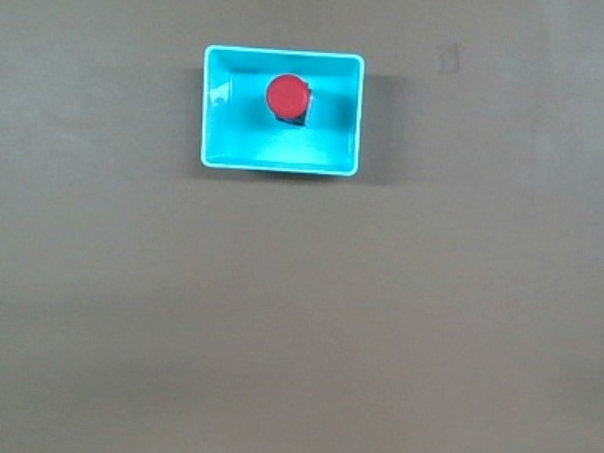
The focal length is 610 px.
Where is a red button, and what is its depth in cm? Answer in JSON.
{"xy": [287, 92], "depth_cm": 53.2}
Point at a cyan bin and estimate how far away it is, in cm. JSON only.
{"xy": [226, 117], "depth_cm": 60.3}
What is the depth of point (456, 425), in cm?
65.7
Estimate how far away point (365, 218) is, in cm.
62.7
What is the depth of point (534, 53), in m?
0.606
